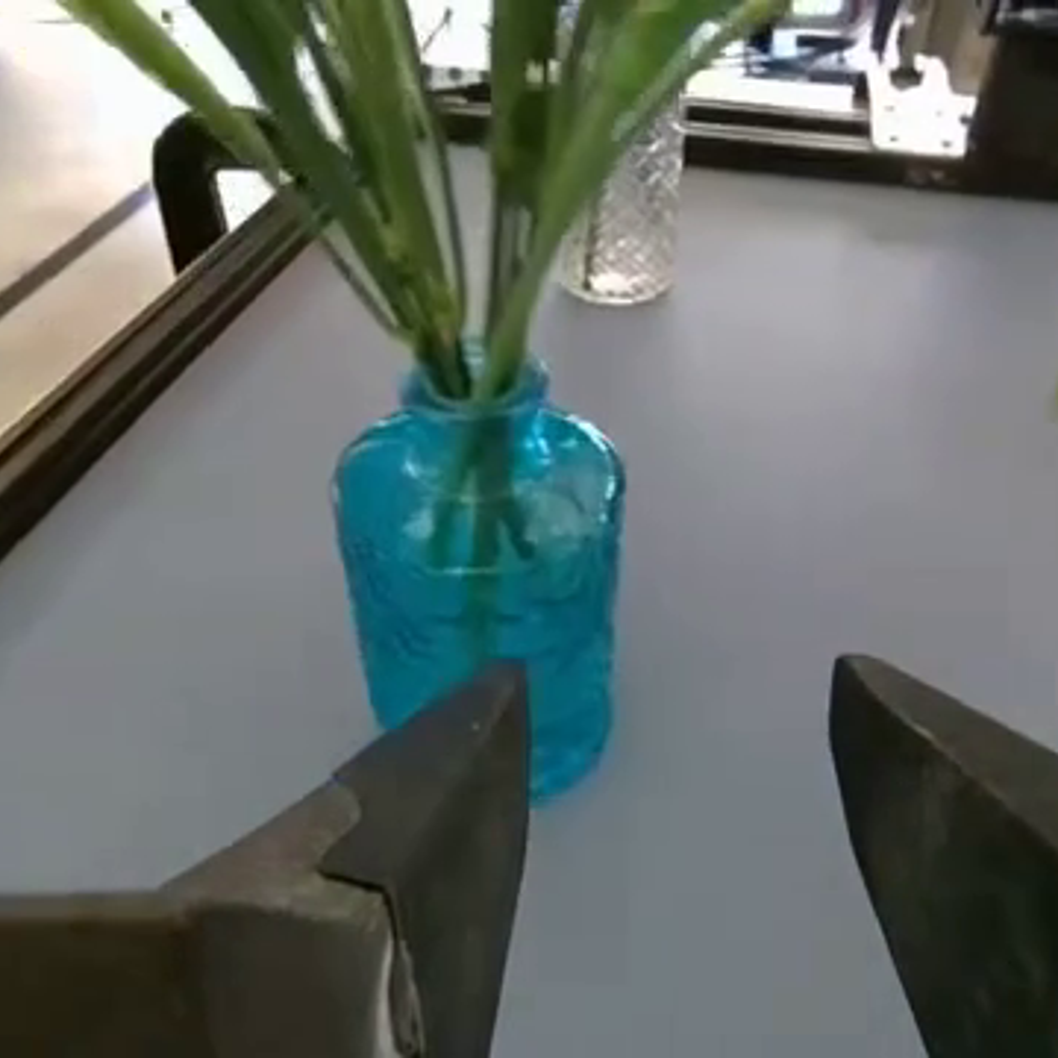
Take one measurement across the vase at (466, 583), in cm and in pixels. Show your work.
Real span ≈ 5.6 cm
Endpoints: (348, 583), (618, 583)
Span in the image = 618 - 348 = 270 px
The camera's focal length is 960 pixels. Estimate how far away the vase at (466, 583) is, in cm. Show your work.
Depth = focal length · real span / span in the image = 960 · 5.6 / 270 = 19.9 cm
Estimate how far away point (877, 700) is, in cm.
9.2
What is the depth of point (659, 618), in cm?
28.6
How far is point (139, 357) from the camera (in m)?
0.362
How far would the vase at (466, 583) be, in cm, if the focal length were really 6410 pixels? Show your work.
Depth = focal length · real span / span in the image = 6410 · 5.6 / 270 = 132.9 cm
